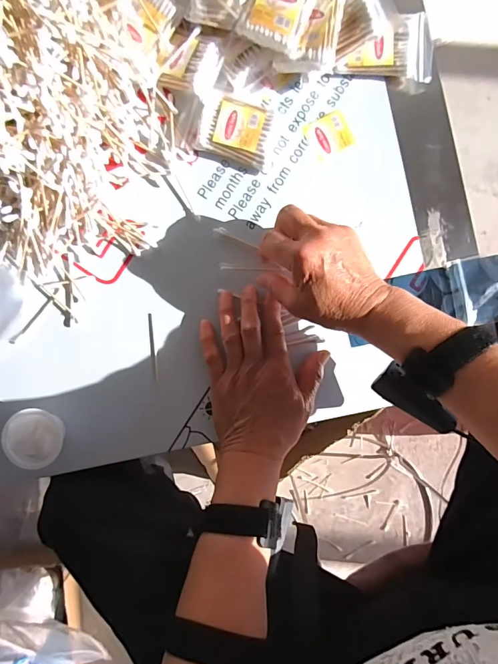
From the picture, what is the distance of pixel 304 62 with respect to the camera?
0.357 m

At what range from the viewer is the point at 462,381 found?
0.897 ft

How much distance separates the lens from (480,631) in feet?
0.649

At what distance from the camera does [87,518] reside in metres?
0.391

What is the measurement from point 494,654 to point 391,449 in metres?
0.684

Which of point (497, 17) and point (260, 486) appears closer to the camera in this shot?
point (260, 486)

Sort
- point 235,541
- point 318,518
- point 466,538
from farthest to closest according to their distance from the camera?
point 318,518 > point 466,538 > point 235,541

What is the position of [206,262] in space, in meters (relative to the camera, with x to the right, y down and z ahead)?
(-0.042, -0.070, 0.387)

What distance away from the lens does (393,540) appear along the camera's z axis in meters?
0.824

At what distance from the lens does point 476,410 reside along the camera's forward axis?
270 millimetres

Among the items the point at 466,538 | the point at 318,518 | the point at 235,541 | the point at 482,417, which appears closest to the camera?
the point at 482,417

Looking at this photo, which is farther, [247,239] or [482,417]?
[247,239]

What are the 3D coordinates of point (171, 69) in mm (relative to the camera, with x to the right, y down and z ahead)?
(-73, -248, 367)

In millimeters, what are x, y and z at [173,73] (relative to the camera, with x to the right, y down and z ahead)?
(-71, -244, 367)

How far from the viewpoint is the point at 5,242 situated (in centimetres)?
38.5

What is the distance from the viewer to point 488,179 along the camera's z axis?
85.1 cm

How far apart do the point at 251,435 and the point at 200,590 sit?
0.122 metres

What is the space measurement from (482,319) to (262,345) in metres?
0.224

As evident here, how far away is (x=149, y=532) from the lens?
0.400 meters

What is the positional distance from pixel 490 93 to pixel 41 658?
4.830ft

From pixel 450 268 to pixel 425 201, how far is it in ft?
0.236

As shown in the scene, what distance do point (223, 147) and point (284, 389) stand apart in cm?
24.0

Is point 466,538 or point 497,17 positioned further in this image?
point 497,17
